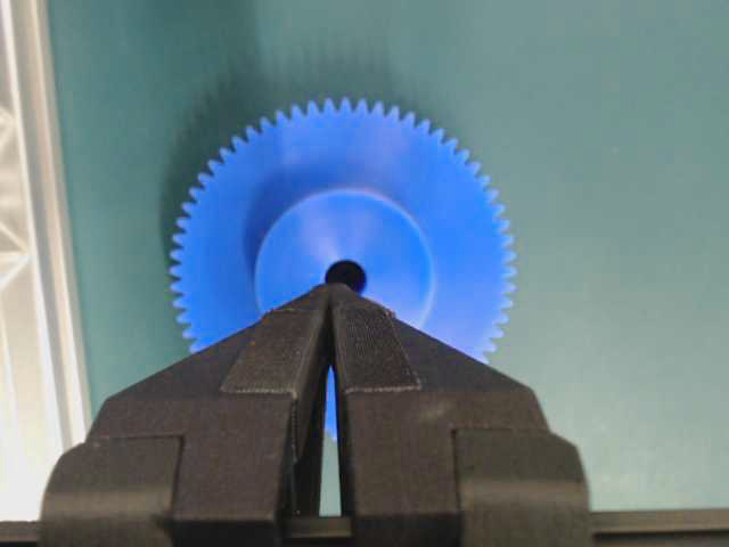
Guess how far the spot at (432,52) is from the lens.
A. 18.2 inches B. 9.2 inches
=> B
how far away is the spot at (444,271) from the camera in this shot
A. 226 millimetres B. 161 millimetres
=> A
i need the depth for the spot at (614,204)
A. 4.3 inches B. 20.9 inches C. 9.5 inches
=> C
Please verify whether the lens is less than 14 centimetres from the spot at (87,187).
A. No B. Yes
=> A
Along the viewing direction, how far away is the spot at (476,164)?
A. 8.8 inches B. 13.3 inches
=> A
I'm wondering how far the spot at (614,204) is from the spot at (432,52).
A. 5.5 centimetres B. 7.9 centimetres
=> B
